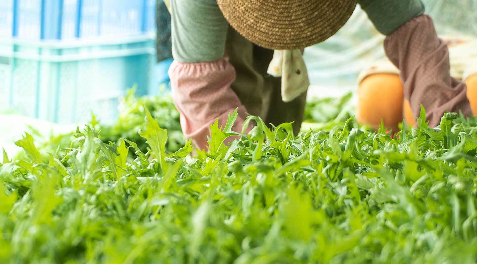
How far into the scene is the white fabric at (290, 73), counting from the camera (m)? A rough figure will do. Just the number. 2.1
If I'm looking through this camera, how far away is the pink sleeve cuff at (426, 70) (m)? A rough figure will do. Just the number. 2.0
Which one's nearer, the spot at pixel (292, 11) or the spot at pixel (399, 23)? spot at pixel (292, 11)
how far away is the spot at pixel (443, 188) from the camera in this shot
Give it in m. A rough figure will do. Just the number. 1.2
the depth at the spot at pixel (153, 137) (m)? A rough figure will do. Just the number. 1.3
